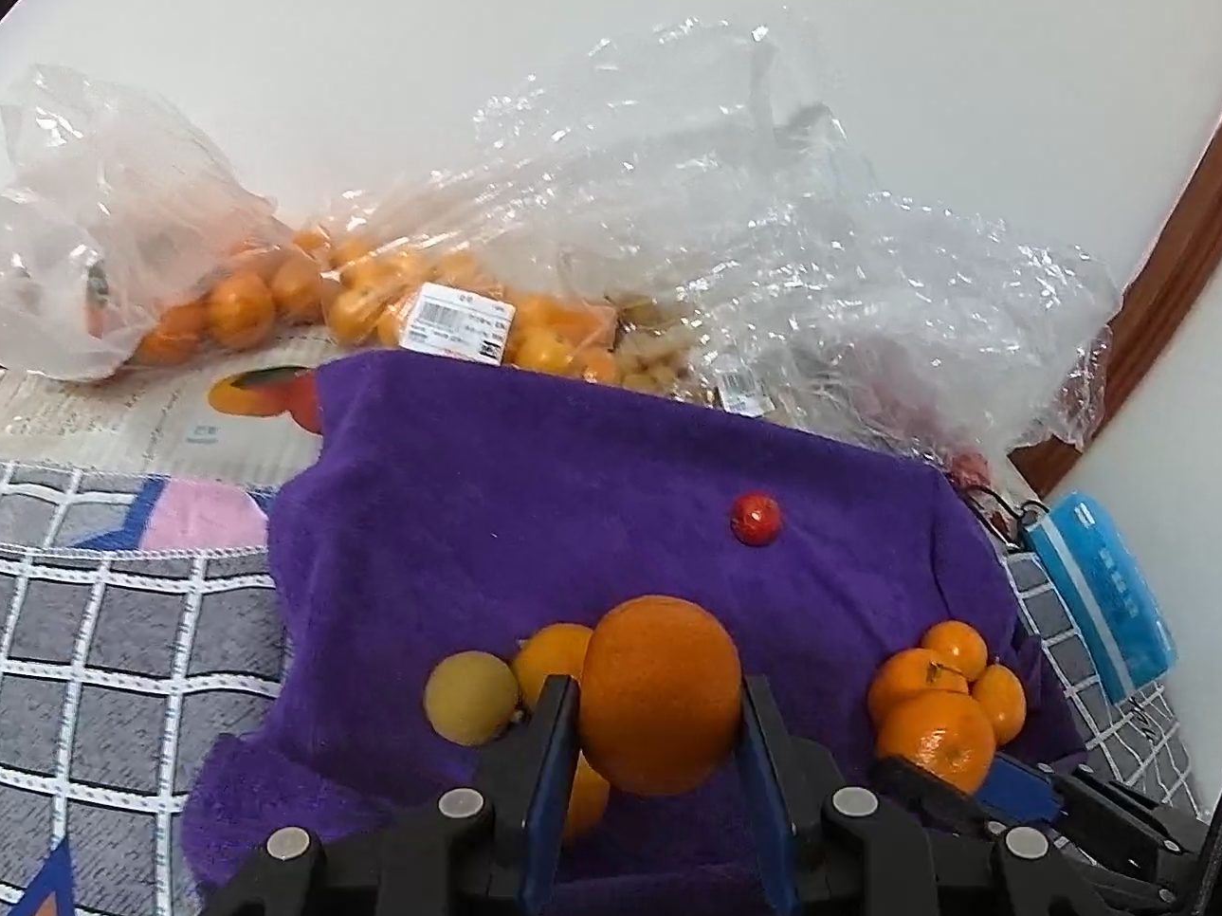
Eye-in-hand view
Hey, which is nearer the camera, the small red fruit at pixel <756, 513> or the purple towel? The purple towel is nearer.
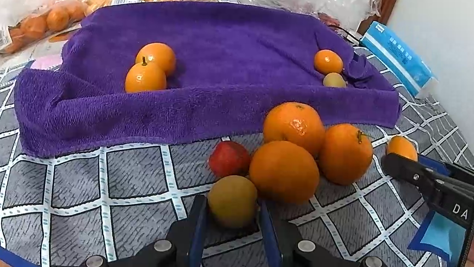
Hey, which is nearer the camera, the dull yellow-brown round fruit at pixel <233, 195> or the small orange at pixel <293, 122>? The dull yellow-brown round fruit is nearer.
